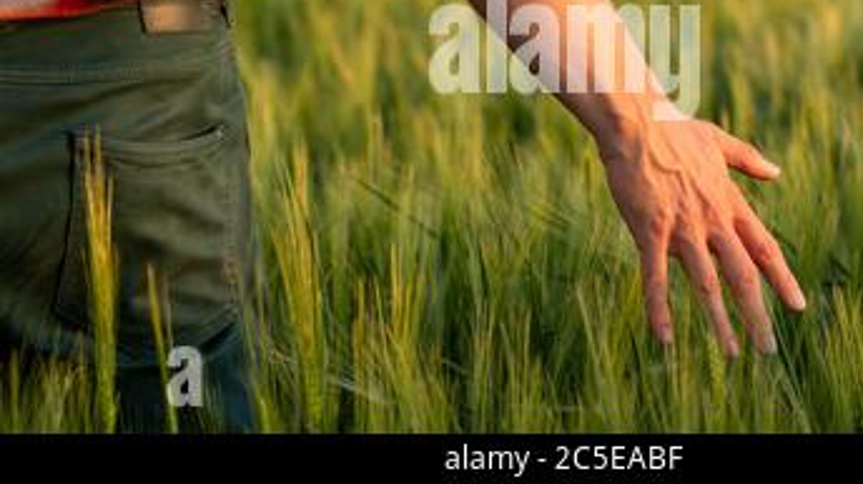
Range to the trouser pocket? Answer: 207 cm, roughly.
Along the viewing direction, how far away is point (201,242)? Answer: It's roughly 210 cm from the lens.
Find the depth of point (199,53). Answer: Close to 208 cm.
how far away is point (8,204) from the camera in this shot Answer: Looks like 203 cm.
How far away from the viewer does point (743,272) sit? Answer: 209 cm or so.
